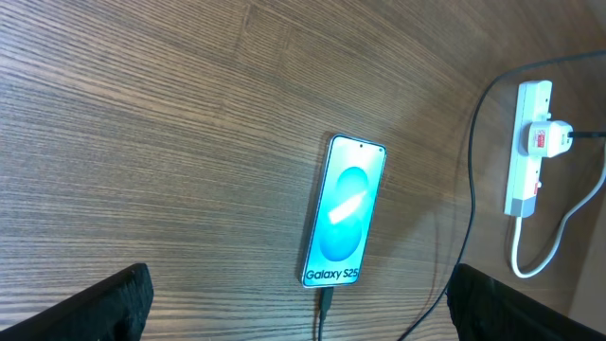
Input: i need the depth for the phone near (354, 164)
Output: 29.1 cm, roughly.
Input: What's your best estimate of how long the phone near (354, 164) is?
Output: close to 14.4 cm
